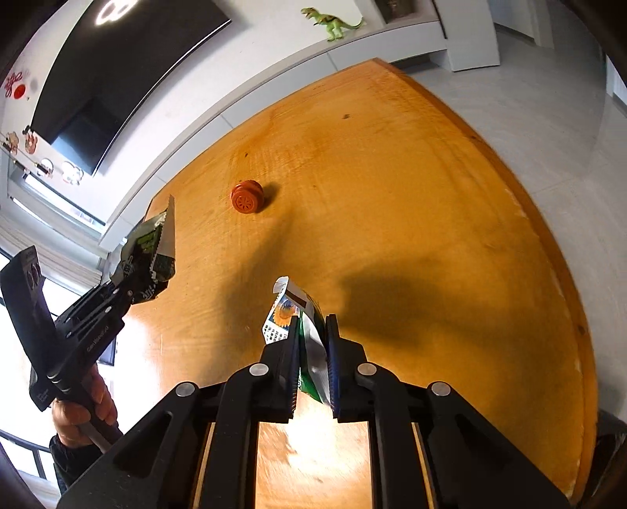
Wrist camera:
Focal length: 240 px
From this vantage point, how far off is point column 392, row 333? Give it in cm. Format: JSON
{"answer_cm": 16.0}
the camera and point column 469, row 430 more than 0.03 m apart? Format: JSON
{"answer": true}
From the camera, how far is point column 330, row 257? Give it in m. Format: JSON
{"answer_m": 0.210}
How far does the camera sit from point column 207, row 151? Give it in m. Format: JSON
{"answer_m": 0.485}
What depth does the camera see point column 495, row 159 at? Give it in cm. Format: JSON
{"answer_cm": 16.1}
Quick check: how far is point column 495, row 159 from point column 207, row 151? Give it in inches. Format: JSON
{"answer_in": 21.8}
